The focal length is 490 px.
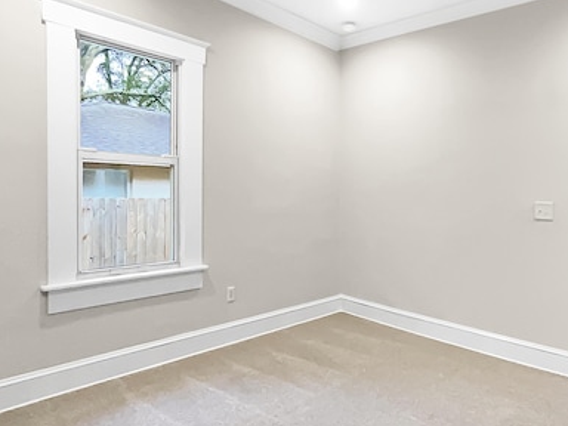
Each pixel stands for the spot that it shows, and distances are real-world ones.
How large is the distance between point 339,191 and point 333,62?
4.13 feet

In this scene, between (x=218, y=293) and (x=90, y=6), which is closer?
(x=90, y=6)

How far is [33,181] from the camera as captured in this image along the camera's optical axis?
10.1 feet

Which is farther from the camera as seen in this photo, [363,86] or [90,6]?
[363,86]

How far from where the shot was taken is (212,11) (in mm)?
3997

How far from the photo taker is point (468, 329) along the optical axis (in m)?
3.83

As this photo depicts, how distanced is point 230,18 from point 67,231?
2075 millimetres

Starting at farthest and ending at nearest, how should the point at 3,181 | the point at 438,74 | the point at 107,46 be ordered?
the point at 438,74
the point at 107,46
the point at 3,181

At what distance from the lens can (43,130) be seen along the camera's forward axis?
3131mm

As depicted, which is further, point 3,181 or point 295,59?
point 295,59

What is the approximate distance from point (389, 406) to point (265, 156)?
2407mm

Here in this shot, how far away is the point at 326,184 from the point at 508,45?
204 cm

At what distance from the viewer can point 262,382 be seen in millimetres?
3225

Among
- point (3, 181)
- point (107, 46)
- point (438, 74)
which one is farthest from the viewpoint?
point (438, 74)

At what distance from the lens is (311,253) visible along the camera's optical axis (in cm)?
476

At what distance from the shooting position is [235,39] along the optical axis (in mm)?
4150

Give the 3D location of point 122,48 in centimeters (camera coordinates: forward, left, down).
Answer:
(357, 104, -107)

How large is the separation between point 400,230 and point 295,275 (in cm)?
108

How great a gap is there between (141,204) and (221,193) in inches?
24.9

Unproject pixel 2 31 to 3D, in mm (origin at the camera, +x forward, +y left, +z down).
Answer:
(3002, 1485, -951)

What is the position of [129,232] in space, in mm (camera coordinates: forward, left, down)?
(3590, 1054, 155)

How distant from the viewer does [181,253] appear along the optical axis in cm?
376

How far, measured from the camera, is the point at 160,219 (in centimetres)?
375
